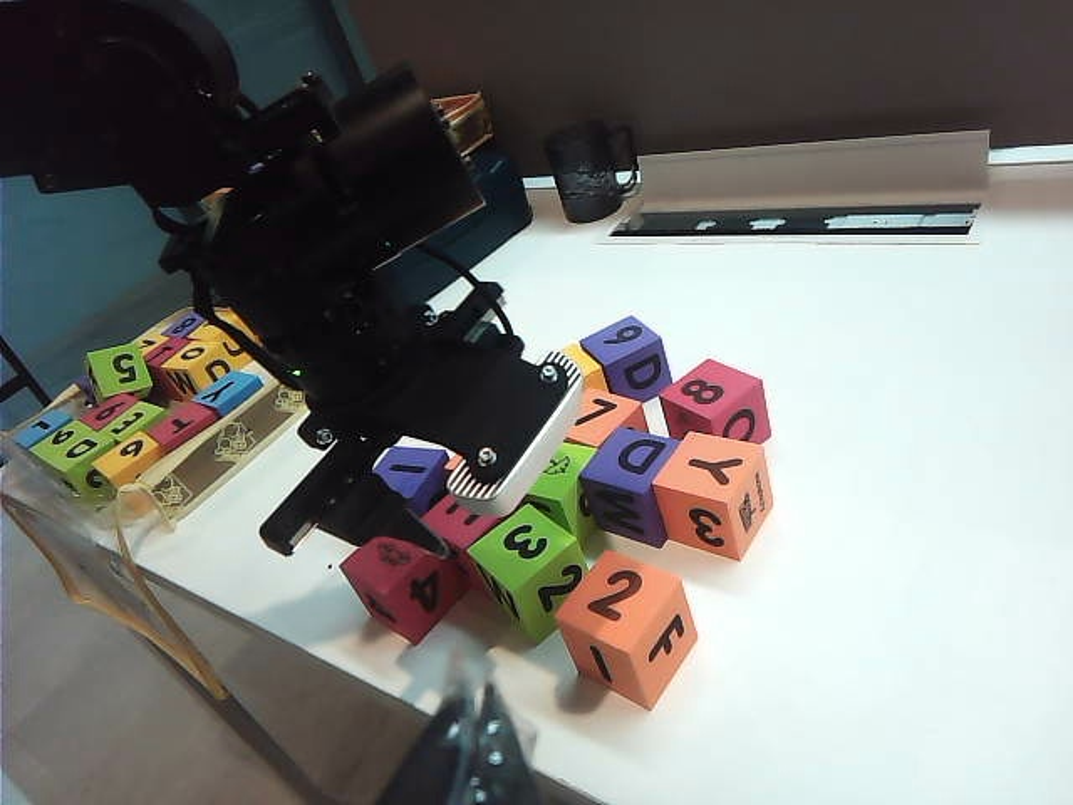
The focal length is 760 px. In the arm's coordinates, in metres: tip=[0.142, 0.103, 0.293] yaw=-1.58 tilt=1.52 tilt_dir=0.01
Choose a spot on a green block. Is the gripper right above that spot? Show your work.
Green block: at (530, 560)
Going straight down, the gripper lands: below the picture
Gap right in the picture ≈ -0.076 m
Gap up in the picture ≈ 0.253 m
Picture right, in the arm's axes = (cos(yaw), sin(yaw)) = (cos(-1.58), sin(-1.58)) = (-0.009, -1.000)
Picture up, in the arm's axes = (-sin(yaw), cos(yaw)) = (1.000, -0.009)
Move = gap right · picture right + gap up · picture up = -0.076 · (-0.009, -1.000) + 0.253 · (1.000, -0.009) = (0.254, 0.074) m
Target = tip + move = (0.142, 0.103) + (0.254, 0.074) = (0.396, 0.177) m
Distance to move = √(0.254² + 0.074²) = 0.265 m
Lined up (within 0.02 m)? 0.265 ≥ 0.02, so no
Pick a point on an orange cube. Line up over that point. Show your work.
Orange cube: at (627, 628)
Going straight down, the gripper lands: below the picture
Gap right in the picture ≈ -0.023 m
Gap up in the picture ≈ 0.196 m
Picture right, in the arm's axes = (cos(yaw), sin(yaw)) = (cos(-1.58), sin(-1.58)) = (-0.009, -1.000)
Picture up, in the arm's axes = (-sin(yaw), cos(yaw)) = (1.000, -0.009)
Move = gap right · picture right + gap up · picture up = -0.023 · (-0.009, -1.000) + 0.196 · (1.000, -0.009) = (0.196, 0.021) m
Target = tip + move = (0.142, 0.103) + (0.196, 0.021) = (0.338, 0.124) m
Distance to move = √(0.196² + 0.021²) = 0.197 m
Lined up already (within 0.02 m)? 0.197 ≥ 0.02, so no
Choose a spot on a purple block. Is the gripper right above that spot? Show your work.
Purple block: at (627, 462)
Going straight down, the gripper lands: below the picture
Gap right in the picture ≈ -0.014 m
Gap up in the picture ≈ 0.322 m
Picture right, in the arm's axes = (cos(yaw), sin(yaw)) = (cos(-1.58), sin(-1.58)) = (-0.009, -1.000)
Picture up, in the arm's axes = (-sin(yaw), cos(yaw)) = (1.000, -0.009)
Move = gap right · picture right + gap up · picture up = -0.014 · (-0.009, -1.000) + 0.322 · (1.000, -0.009) = (0.322, 0.011) m
Target = tip + move = (0.142, 0.103) + (0.322, 0.011) = (0.464, 0.114) m
Distance to move = √(0.322² + 0.011²) = 0.322 m
Lined up (within 0.02 m)? 0.322 ≥ 0.02, so no
